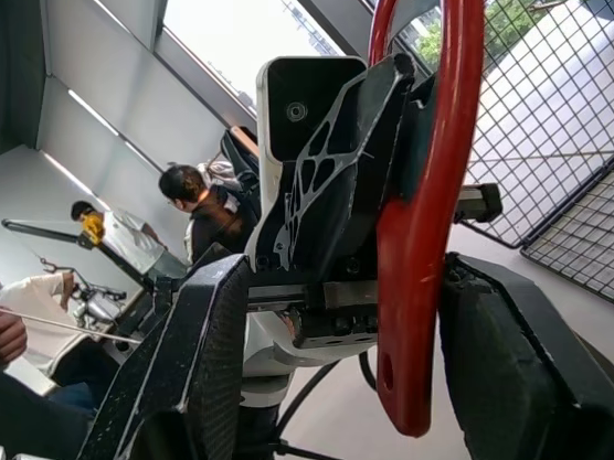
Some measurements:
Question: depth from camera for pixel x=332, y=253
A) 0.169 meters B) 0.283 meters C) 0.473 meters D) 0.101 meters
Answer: D) 0.101 meters

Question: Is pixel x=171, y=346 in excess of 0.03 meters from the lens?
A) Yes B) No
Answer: A) Yes

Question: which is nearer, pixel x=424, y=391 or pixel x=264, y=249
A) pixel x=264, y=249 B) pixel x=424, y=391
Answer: B) pixel x=424, y=391

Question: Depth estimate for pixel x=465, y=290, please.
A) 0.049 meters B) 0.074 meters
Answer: B) 0.074 meters

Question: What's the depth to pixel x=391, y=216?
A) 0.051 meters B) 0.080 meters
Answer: B) 0.080 meters

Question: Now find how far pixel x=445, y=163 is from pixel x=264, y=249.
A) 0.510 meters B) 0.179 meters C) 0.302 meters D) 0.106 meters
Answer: D) 0.106 meters

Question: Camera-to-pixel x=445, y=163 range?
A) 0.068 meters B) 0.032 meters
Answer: A) 0.068 meters

